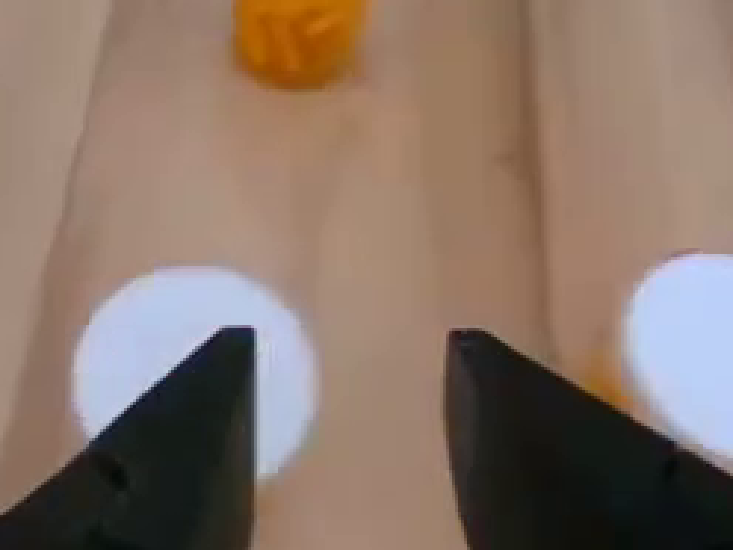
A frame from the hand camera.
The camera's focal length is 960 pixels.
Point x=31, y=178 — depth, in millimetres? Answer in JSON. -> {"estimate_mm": 261}
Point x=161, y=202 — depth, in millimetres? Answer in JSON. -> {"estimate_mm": 266}
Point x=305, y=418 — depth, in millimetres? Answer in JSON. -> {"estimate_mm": 179}
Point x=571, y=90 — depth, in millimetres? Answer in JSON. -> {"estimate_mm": 311}
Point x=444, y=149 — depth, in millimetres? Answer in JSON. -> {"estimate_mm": 292}
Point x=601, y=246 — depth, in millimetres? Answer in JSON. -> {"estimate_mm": 286}
